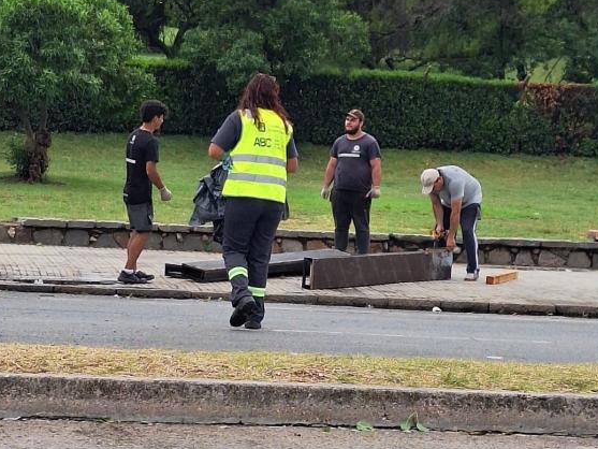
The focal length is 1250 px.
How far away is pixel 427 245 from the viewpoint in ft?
56.6

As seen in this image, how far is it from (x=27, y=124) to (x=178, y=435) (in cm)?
2074

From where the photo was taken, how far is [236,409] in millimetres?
6305

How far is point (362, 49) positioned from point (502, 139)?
552 cm

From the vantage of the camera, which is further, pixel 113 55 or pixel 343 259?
pixel 113 55

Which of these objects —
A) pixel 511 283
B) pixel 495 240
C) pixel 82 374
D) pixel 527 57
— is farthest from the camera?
pixel 527 57

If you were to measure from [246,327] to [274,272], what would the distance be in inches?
175

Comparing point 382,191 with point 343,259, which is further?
point 382,191

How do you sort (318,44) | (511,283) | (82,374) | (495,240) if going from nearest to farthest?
(82,374) < (511,283) < (495,240) < (318,44)

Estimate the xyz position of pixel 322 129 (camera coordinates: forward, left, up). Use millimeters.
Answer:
(40168, -761, 3061)

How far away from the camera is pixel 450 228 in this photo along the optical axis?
1415cm

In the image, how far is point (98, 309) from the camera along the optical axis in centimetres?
1076

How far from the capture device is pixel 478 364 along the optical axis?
7449mm

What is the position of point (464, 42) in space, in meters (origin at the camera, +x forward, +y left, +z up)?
(44.30, -5.86, 6.46)

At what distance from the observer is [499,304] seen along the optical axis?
13.0 metres

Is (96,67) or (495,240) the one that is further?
(96,67)

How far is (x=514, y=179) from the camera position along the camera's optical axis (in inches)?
1453

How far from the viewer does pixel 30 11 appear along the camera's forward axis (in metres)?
25.3

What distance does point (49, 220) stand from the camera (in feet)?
55.5

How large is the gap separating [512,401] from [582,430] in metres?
0.39

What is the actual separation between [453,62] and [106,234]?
29.8 metres

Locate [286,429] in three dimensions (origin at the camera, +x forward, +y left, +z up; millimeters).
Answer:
(6263, 65, -1022)

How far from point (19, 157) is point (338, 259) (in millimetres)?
14516
